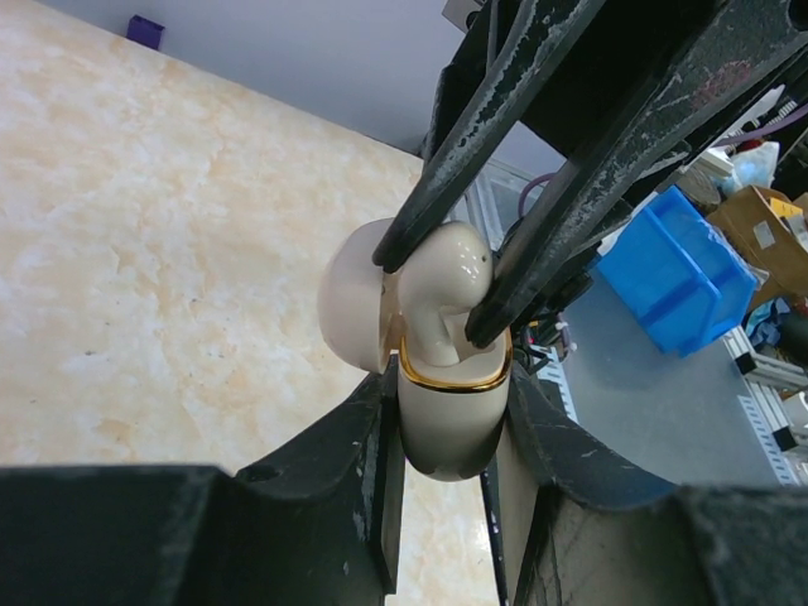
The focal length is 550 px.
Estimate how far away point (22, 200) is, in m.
0.40
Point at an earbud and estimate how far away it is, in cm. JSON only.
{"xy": [446, 274], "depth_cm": 9.0}
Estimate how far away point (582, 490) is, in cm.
6.8
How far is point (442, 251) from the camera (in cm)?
9.0
